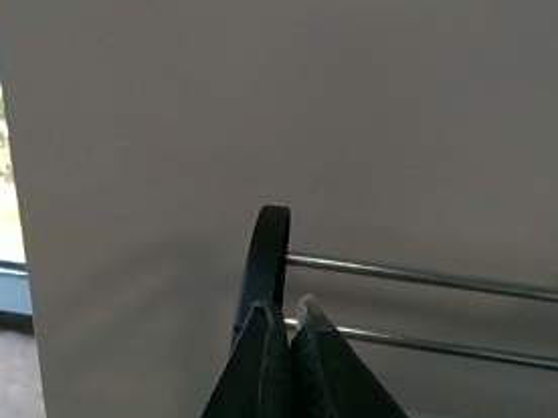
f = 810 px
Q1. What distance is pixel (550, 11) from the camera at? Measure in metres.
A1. 0.465 metres

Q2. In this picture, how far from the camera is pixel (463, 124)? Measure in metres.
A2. 0.511 metres

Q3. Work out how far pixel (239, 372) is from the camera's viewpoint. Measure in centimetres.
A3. 8.3 centimetres

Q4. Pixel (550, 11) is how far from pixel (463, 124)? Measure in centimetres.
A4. 8.5 centimetres

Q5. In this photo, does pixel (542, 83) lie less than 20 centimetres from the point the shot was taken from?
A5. no

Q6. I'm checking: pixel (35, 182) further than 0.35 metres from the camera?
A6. yes

